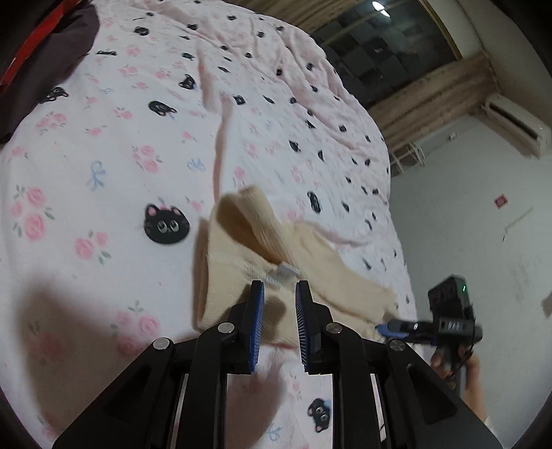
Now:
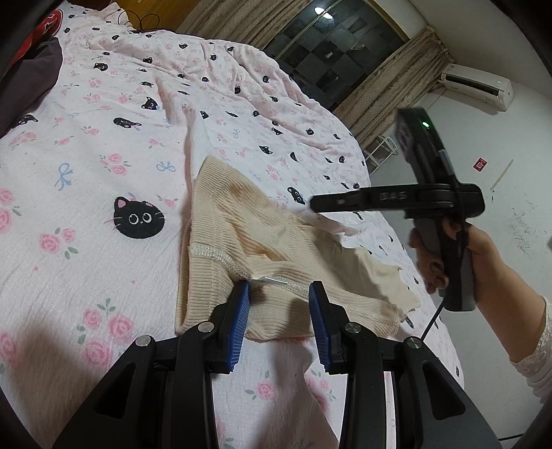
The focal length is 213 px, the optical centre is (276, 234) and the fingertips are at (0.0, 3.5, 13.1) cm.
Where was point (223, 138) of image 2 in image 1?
[255, 129]
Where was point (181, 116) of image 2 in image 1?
[218, 104]
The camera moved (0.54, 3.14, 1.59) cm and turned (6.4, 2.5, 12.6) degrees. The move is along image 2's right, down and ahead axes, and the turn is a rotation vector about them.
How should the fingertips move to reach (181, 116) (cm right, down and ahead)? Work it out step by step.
Match in image 1: (218, 104)
Lens distortion: too large to triangulate
Estimated depth ~ 21.7 cm
Right of the camera ~ -11.9 cm
Down from the camera ~ -14.7 cm
Offset = (right, down, depth) - fingertips = (-11.9, -14.7, 21.7) - (0.0, 3.5, 13.1) = (-11.9, -18.2, 8.6) cm
Is that point where the fingertips would close? no
